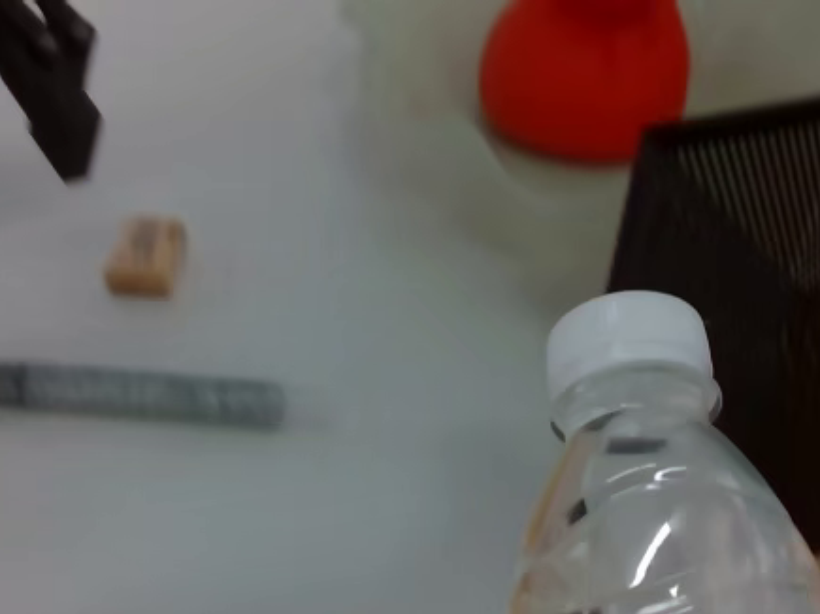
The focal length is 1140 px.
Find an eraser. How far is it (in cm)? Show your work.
Position in the image: (146, 255)
Opposite edges: (109, 252), (183, 260)
Apparent span = sqrt((183 - 109)^2 + (260 - 252)^2) = 74 px
Real span ≈ 2.5 cm
Depth = focal length * real span / apparent span = 1140 * 2.5 / 74 = 38.5 cm
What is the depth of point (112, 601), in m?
0.314
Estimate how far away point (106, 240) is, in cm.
42.8
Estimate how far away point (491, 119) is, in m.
0.485
